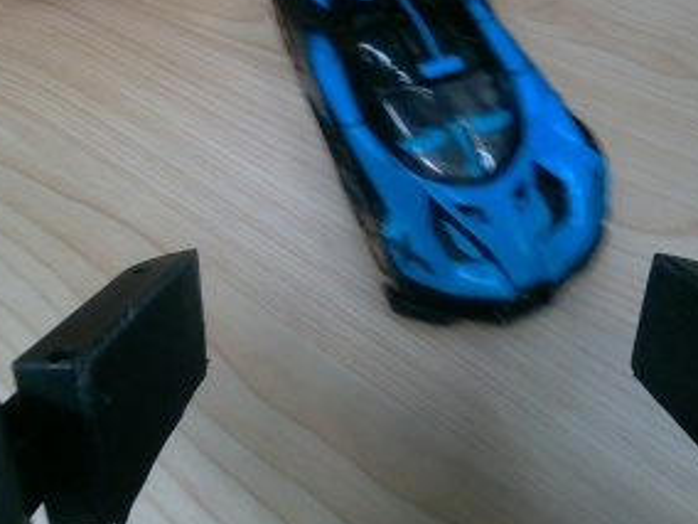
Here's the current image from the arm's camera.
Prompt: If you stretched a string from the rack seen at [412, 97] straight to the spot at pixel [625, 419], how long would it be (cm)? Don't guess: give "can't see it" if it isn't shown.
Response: can't see it

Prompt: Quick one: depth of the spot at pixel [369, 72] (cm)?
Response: 15.0 centimetres

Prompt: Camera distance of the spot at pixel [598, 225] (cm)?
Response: 14.2 centimetres

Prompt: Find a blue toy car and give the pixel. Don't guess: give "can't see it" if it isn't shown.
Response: [448, 134]

